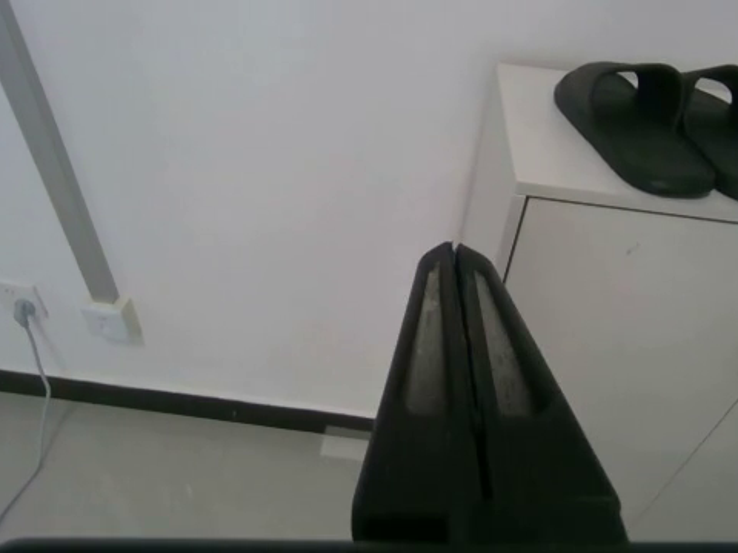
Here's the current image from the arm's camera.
Operator: Estimate how far from the lens the spot at <325, 260> is.
[A] 31.3 in
[B] 44.8 in
Robot: A
Operator: Estimate the extra distance from the camera to the spot at <179, 523> compared with the spot at <605, 252>.
[A] 22.3 in
[B] 10.7 in
[C] 15.5 in
Robot: A
Operator: Which is at less depth: the spot at <74, 295> or the spot at <672, 470>?
[A] the spot at <672, 470>
[B] the spot at <74, 295>
Robot: A
Operator: the camera and the spot at <203, 412> more than 20 in apart?
[A] Yes
[B] No
Robot: A
Operator: what depth is the spot at <638, 212> at
[A] 24.0 in
[B] 7.8 in
[C] 13.7 in
[D] 42.0 in
Robot: C
Operator: Work out how far the spot at <179, 523> is from the spot at <638, 212>.
[A] 18.3 in
[B] 37.7 in
[C] 77.5 in
[D] 159.6 in
Robot: B
